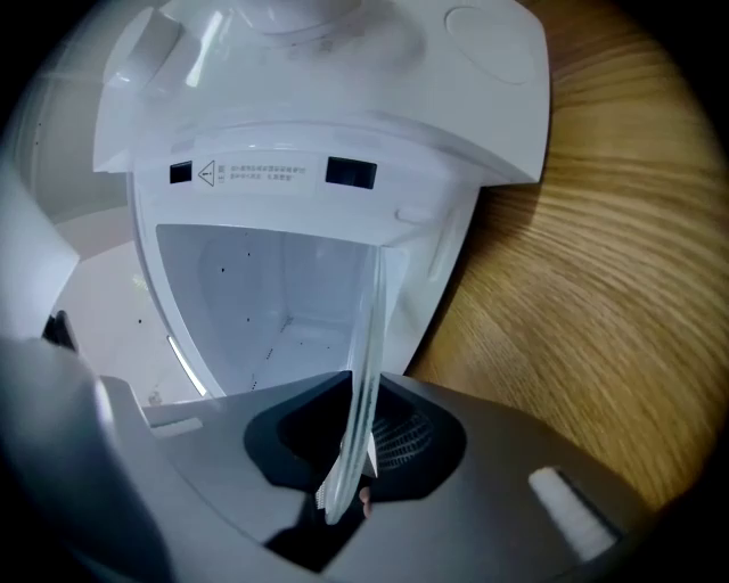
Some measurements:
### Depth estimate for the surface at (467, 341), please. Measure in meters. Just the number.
0.092

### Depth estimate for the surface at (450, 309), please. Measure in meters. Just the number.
0.114

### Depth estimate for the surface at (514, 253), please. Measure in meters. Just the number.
0.066

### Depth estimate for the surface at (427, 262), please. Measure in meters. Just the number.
0.089

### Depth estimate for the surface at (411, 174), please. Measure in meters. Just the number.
0.067

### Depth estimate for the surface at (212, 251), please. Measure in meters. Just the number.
0.164

